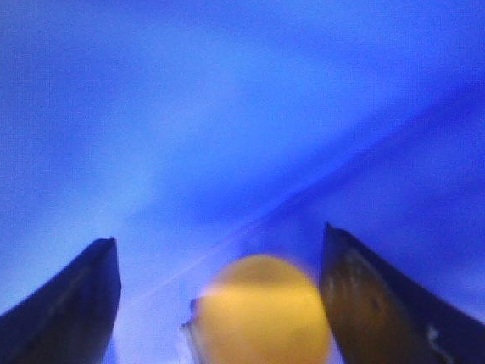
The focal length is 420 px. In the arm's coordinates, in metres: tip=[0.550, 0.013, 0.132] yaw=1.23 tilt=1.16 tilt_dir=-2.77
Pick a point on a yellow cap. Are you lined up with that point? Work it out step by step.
Yellow cap: pixel (264, 306)
Going straight down, the gripper lands at: (295, 271)
Error right in the picture ≈ -0.005 m
Error up in the picture ≈ -0.010 m
Picture right, in the arm's axes = (cos(yaw), sin(yaw)) = (cos(1.23), sin(1.23)) = (0.334, 0.942)
Picture up, in the arm's axes = (-sin(yaw), cos(yaw)) = (-0.942, 0.334)
Move = error right × picture right + error up × picture up = -0.005 × (0.334, 0.942) + (-0.010) × (-0.942, 0.334) = (0.008, -0.008) m
New position = tip + move = (0.550, 0.013) + (0.008, -0.008) = (0.558, 0.005) m
Length of the move = √(0.008² + (-0.008)²) = 0.011 m
Lined up (within 0.02 m)? 0.011 < 0.02, so yes
